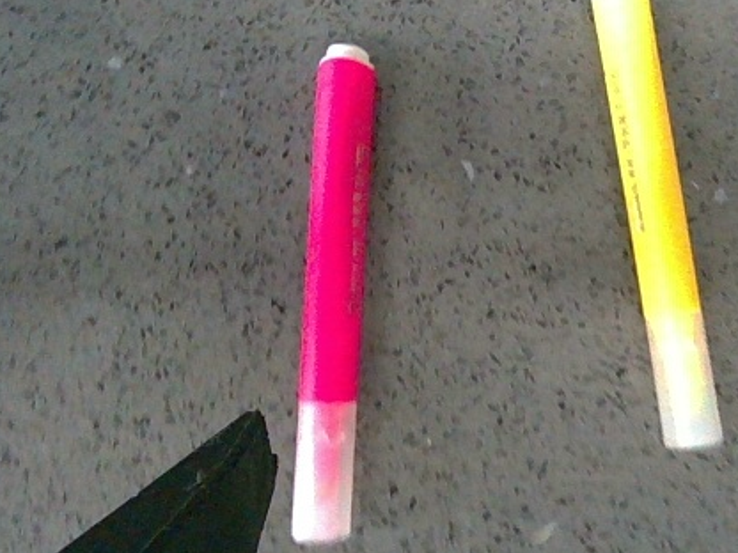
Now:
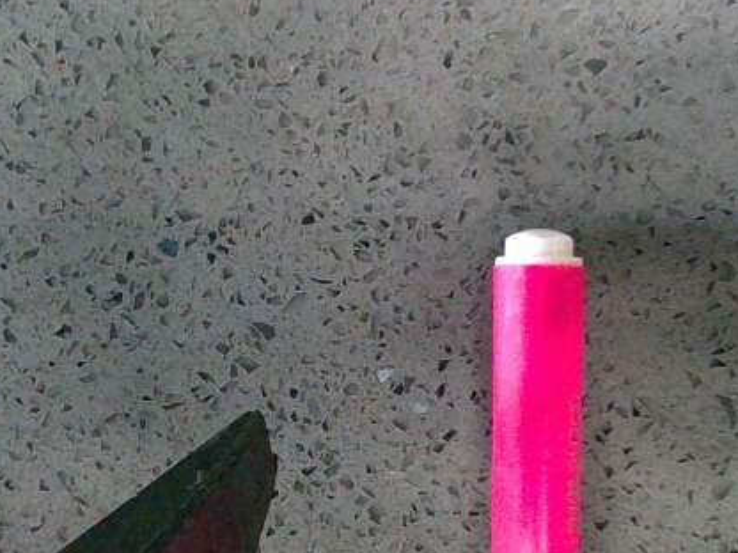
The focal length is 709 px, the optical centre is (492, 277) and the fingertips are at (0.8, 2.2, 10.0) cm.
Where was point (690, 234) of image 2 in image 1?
[448, 61]
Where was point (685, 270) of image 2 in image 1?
[443, 82]
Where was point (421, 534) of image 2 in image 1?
[267, 247]
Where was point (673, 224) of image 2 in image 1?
[436, 54]
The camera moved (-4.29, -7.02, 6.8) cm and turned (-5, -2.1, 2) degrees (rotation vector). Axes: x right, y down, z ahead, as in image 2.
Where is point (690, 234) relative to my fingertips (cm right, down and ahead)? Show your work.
In image 1: (448, 61)
Lens distortion: small
Corrected for the turn = (448, 61) rotated by (5, 2.1, -2) degrees = (464, -7)
Disparity in y = -7 − 234 = -241 px
Pixels from centre = -7 − 277 = -284 px
Depth = (focal length × move down − pixels from centre × move ahead) ÷ disparity = (709 × (-7.02) − (-284) × 6.8) ÷ (-241) = (-4977.18 − (-1931.2)) ÷ (-241) = -3045.98 ÷ (-241) = 12.6 cm
Right of the camera = (x − centre x) × depth ÷ focal length = (690 − 492) × 12.6 ÷ 709 = 3.5 cm
Down from the camera = (y − centre y) × depth ÷ focal length = (234 − 277) × 12.6 ÷ 709 = -0.8 cm
Offset = (right, down, depth) − fingertips = (3.5, -0.8, 12.6) − (0.8, 2.2, 10.0) = (2.7, -3.0, 2.6) cm
Between the fingers? no
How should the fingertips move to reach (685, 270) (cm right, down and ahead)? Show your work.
In image 1: (443, 82)
Lens distortion: small
Corrected for the turn = (443, 82) rotated by (5, 2.1, -2) degrees = (460, 16)
Disparity in y = 16 − 270 = -254 px
Pixels from centre = 16 − 277 = -261 px
Depth = (focal length × move down − pixels from centre × move ahead) ÷ disparity = (709 × (-7.02) − (-261) × 6.8) ÷ (-254) = (-4977.18 − (-1774.8)) ÷ (-254) = -3202.38 ÷ (-254) = 12.6 cm
Right of the camera = (x − centre x) × depth ÷ focal length = (685 − 492) × 12.6 ÷ 709 = 3.4 cm
Down from the camera = (y − centre y) × depth ÷ focal length = (270 − 277) × 12.6 ÷ 709 = -0.1 cm
Offset = (right, down, depth) − fingertips = (3.4, -0.1, 12.6) − (0.8, 2.2, 10.0) = (2.6, -2.3, 2.6) cm
Between the fingers? no
